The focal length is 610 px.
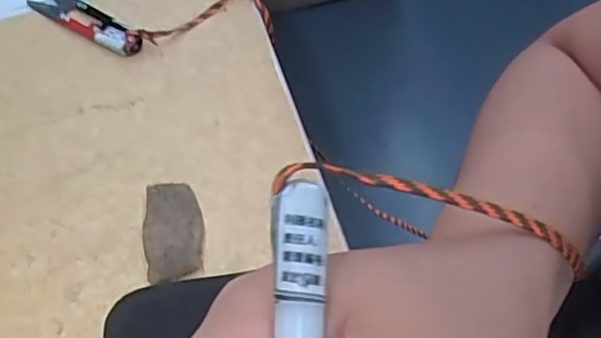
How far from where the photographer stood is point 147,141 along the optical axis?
14.42 inches

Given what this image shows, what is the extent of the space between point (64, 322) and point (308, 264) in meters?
0.221

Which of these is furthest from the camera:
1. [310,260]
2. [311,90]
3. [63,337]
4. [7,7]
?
[311,90]

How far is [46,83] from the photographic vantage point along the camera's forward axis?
1.307ft

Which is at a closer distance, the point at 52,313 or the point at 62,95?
the point at 52,313

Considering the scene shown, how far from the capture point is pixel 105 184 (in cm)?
35.3

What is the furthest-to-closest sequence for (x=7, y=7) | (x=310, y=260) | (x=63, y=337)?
1. (x=7, y=7)
2. (x=63, y=337)
3. (x=310, y=260)

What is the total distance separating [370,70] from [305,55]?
20.6cm

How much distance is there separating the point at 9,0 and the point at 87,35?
0.083m

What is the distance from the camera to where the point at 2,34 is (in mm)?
429

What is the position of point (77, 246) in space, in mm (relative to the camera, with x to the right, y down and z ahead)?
(-118, 41, 337)

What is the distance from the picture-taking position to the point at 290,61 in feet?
5.038

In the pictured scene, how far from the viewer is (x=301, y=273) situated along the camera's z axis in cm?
13.4

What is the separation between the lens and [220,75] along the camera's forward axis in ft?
1.250

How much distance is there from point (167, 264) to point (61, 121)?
0.419 ft

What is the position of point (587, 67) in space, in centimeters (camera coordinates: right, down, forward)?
(14.0, -4.9, 28.7)

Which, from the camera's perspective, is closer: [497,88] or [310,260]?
[310,260]

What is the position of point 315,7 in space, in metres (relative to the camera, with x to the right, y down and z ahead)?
(0.036, -0.386, 1.446)

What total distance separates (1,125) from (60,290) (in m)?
0.122

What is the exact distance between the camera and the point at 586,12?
0.308 meters

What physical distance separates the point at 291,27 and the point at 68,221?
1.195 metres

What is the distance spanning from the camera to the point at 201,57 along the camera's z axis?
1.282 feet
